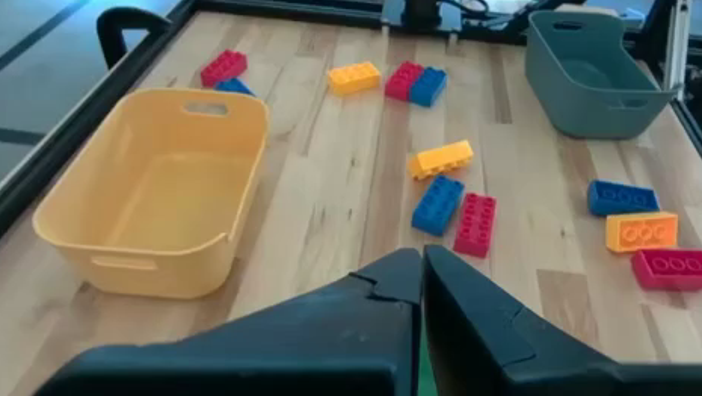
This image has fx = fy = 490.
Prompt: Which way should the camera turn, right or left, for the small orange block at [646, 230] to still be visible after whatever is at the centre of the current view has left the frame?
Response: right

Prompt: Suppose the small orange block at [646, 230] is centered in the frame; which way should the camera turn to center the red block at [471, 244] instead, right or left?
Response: left

